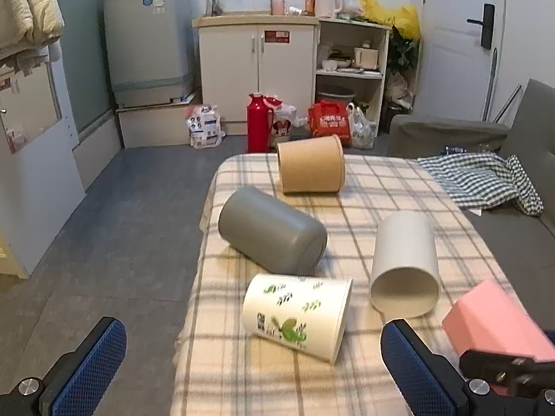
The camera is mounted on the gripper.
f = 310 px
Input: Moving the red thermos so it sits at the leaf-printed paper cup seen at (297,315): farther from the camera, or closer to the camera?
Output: closer
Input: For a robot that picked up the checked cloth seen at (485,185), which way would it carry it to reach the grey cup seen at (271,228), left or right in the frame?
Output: left
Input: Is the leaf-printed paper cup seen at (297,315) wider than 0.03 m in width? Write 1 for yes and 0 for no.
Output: 1
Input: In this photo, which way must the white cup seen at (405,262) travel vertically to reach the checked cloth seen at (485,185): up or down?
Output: up
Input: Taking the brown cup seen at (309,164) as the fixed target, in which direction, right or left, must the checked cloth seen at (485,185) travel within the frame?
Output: left
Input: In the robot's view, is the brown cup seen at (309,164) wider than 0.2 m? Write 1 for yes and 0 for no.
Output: 0
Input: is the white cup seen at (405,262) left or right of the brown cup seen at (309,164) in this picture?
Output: right
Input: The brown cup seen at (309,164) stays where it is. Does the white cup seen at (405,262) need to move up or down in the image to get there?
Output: up
